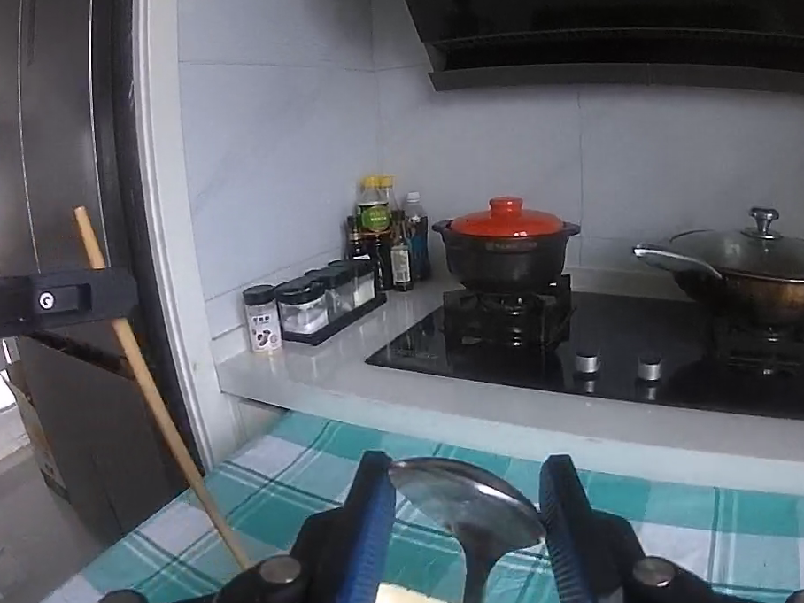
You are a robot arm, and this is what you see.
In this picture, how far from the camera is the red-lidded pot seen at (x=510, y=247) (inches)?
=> about 33.4 inches
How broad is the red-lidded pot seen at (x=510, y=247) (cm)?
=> about 21.7 centimetres
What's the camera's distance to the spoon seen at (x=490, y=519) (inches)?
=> about 4.6 inches
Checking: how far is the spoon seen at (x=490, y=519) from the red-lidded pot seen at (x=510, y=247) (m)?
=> about 0.752 metres
